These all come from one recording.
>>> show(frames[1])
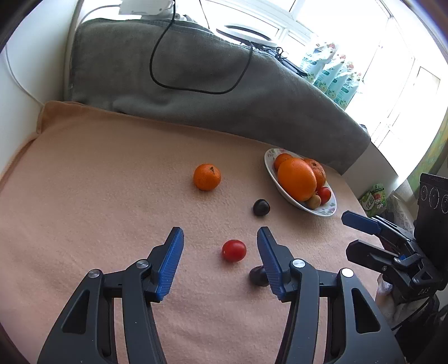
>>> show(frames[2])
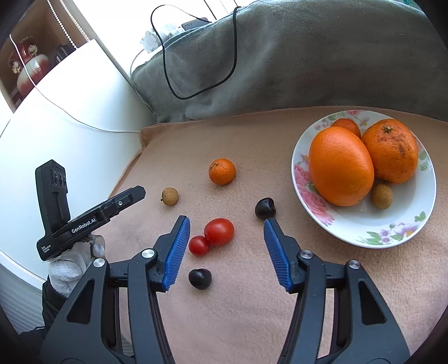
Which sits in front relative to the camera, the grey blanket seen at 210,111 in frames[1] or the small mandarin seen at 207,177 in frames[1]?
small mandarin
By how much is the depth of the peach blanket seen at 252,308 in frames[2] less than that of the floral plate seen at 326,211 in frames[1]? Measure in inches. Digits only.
5.5
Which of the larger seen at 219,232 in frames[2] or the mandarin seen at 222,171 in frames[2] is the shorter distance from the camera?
larger
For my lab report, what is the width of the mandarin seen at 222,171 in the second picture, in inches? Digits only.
1.5
